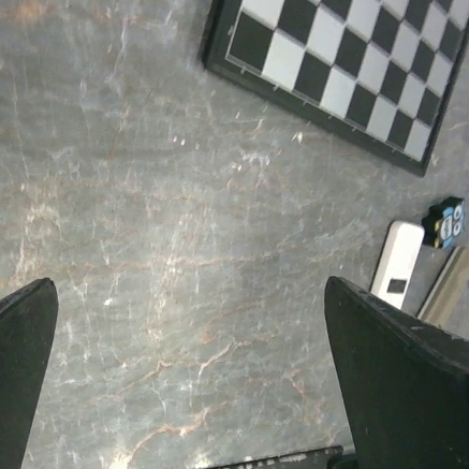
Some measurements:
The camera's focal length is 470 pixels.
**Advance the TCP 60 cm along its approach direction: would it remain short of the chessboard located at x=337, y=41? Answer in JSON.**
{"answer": false}

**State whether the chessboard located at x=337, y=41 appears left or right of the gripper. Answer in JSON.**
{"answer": "right"}

